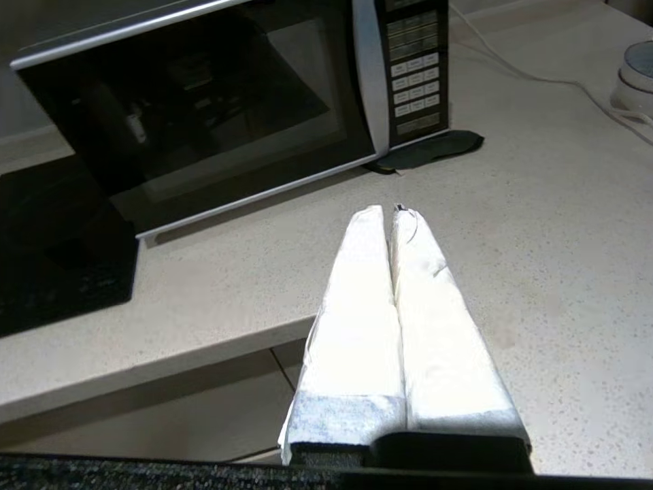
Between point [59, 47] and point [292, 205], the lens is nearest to point [59, 47].
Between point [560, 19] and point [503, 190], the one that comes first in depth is point [503, 190].
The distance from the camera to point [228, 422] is 0.629 meters.
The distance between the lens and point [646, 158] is 0.564 meters.
